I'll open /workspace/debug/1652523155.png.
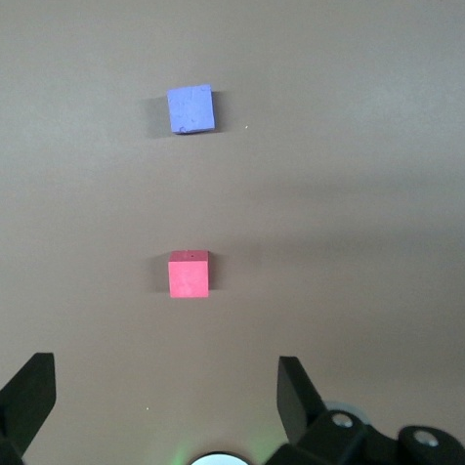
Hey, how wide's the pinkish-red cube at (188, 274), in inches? 2.5
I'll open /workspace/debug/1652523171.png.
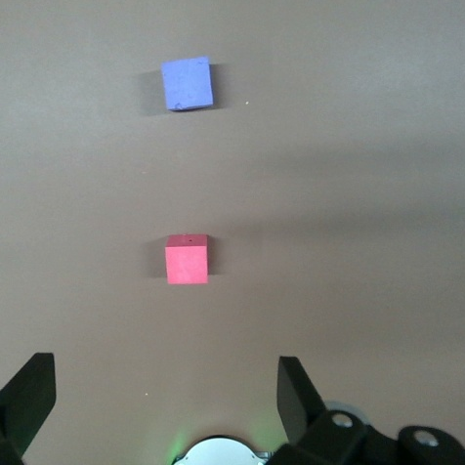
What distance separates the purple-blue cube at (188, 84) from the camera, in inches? 19.2
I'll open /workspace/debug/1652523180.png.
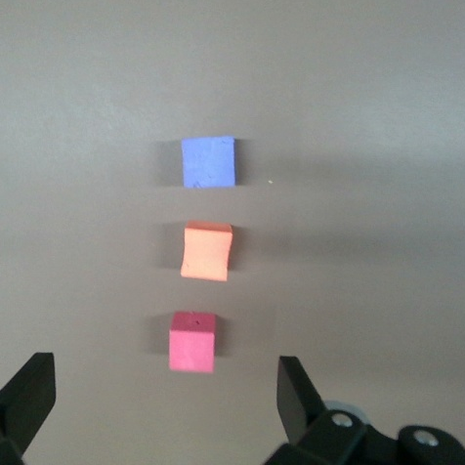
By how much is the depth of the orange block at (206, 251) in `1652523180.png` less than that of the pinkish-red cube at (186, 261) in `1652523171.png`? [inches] 3.3
